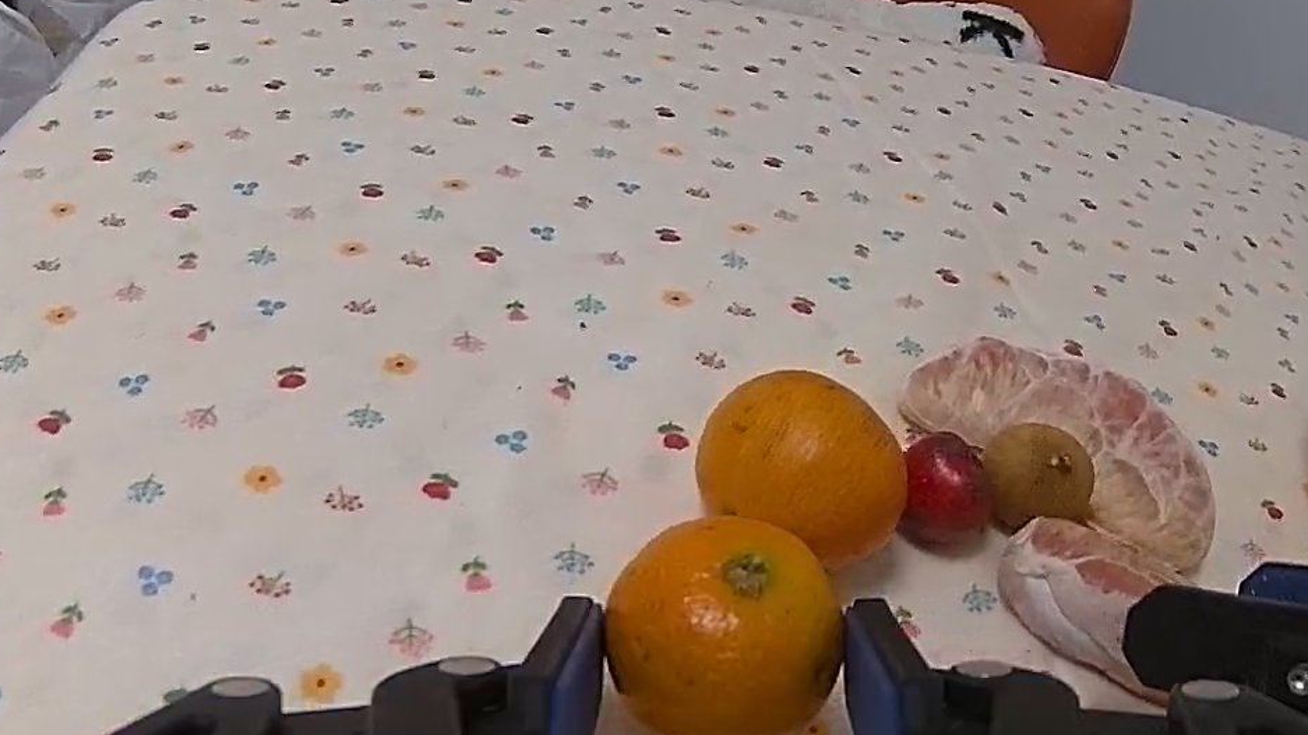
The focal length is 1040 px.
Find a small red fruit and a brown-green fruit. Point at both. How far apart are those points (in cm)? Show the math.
Small red fruit: pixel (945, 505), depth ≈ 22.1 cm
Brown-green fruit: pixel (1037, 467), depth ≈ 23.1 cm
Offset in the image plane ≈ 2.5 cm
Depth offset = 23.1 − 22.1 = 1.0 cm
Straight-line distance = √(offset in the image plane² + depth offset²) = √(2.5² + 1.0²) = 2.7 cm
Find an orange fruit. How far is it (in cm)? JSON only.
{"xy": [721, 612], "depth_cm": 14.1}
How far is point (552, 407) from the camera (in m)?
0.24
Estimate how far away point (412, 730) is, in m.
0.09
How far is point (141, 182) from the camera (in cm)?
26.5
